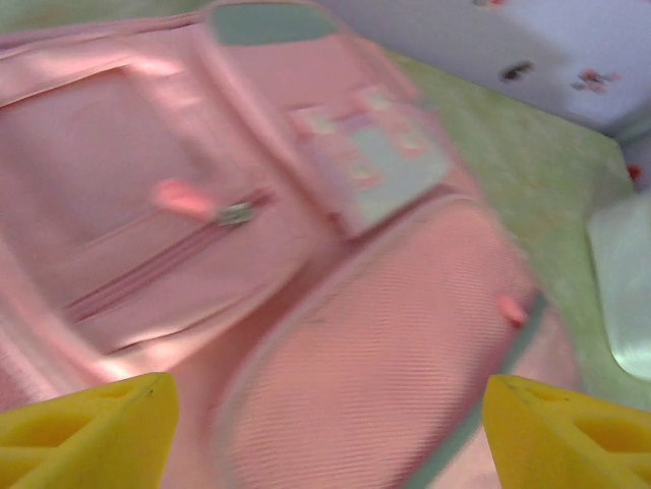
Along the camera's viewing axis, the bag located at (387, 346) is 201 millimetres out.
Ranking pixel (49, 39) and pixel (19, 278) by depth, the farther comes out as pixel (49, 39).
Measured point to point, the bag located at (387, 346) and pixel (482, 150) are 365 millimetres apart.
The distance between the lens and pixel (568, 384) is 239 millimetres.
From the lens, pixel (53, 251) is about 170 millimetres away.
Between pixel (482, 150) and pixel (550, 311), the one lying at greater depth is pixel (482, 150).
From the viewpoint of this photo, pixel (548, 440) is 68 millimetres away.
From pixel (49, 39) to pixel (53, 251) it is 123 millimetres.
